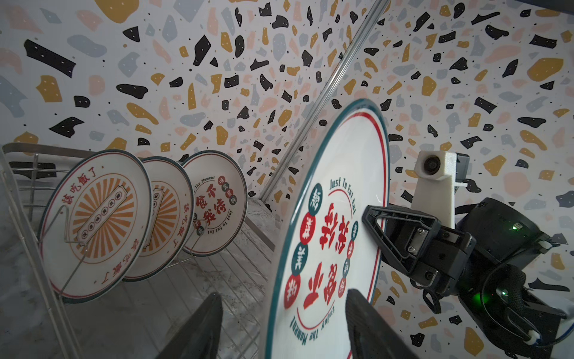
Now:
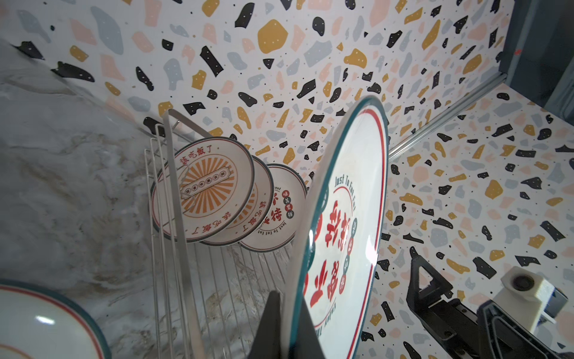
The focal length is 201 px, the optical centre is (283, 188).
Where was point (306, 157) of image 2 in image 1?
[241, 129]
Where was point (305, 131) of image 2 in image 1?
[225, 101]
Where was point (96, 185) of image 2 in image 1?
out of view
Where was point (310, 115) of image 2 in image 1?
[221, 80]
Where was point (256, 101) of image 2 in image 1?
[145, 89]
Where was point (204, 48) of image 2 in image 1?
[28, 43]
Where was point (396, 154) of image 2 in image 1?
[333, 87]
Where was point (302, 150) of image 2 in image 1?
[233, 123]
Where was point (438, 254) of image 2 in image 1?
[396, 169]
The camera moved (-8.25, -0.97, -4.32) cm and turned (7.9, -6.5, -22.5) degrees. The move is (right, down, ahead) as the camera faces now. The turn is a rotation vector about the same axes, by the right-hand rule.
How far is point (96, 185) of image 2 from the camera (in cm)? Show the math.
Match in image 1: out of view, so can't triangulate
Estimated depth ≈ 28.8 cm
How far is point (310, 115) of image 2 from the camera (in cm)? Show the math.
Match in image 1: (221, 80)
Lens distortion: small, but non-square pixels can throw off triangulation
Estimated depth ≈ 60.2 cm
